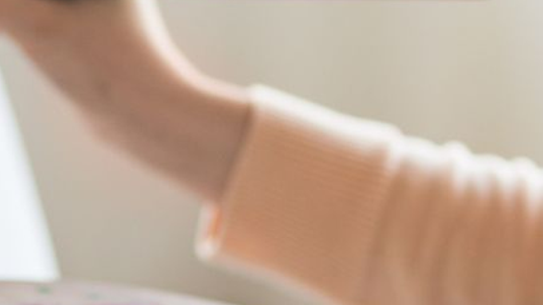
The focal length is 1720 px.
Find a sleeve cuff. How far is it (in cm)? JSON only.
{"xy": [301, 194], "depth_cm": 72.6}
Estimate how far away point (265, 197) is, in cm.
72.7
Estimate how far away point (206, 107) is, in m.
0.724
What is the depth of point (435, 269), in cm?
72.5
